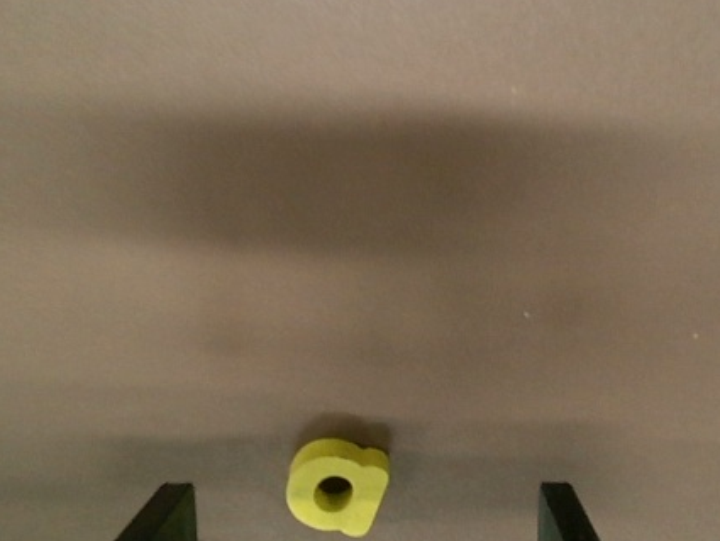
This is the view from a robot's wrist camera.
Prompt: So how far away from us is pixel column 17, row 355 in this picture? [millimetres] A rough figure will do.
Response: 169 millimeters.

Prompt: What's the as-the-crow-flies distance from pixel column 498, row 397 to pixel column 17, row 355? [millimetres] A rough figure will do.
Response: 122 millimeters.

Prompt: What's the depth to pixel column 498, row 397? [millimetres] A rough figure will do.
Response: 172 millimeters.

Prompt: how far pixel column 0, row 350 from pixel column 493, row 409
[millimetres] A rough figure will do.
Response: 125 millimeters.

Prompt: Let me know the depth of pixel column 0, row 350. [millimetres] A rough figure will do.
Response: 169 millimeters.

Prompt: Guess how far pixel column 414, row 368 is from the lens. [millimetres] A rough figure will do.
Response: 169 millimeters.

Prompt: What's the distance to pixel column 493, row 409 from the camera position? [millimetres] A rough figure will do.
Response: 173 millimeters.

